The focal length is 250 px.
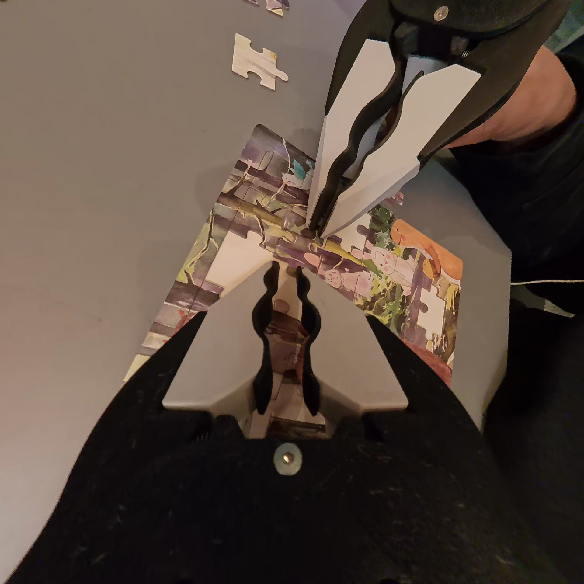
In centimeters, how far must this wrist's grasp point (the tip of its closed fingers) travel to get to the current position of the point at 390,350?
8.6

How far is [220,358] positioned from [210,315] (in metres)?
0.023

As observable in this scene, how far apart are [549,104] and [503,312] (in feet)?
0.567

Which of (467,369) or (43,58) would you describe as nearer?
(43,58)

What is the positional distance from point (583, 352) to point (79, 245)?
0.353 meters

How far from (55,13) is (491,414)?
39.5 centimetres

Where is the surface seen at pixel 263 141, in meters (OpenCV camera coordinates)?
(-0.020, -0.103, 0.168)

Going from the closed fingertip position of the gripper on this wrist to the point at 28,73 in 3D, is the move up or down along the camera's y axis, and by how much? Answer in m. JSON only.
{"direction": "up", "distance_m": 0.093}

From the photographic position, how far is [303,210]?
0.171 m

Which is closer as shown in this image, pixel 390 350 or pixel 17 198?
pixel 390 350

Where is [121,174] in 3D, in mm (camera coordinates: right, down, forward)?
(-90, -62, 129)

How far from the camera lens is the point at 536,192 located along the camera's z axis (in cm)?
21.9

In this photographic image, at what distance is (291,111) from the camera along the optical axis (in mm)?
183

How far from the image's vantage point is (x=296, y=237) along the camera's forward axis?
16.5cm

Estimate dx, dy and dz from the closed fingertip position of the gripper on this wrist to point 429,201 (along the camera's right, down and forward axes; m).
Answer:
(0.129, -0.071, 0.077)

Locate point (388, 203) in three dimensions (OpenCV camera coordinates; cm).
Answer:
(8.2, -7.5, 20.7)

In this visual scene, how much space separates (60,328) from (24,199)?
6.1cm

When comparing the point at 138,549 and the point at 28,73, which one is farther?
the point at 28,73

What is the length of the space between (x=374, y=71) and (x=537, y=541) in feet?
0.985

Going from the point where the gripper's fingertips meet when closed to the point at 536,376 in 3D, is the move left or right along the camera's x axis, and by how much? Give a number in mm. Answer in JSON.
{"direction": "right", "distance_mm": 208}

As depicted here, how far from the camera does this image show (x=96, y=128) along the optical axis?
0.420ft

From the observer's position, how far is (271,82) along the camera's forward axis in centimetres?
18.0

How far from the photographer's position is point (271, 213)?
16.1 cm

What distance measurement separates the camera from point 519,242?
0.864 ft

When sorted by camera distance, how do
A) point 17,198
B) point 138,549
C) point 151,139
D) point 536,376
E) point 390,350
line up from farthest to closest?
point 536,376 → point 151,139 → point 17,198 → point 390,350 → point 138,549

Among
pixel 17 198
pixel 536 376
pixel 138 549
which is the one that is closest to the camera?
pixel 138 549

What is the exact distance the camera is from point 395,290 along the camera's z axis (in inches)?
7.57
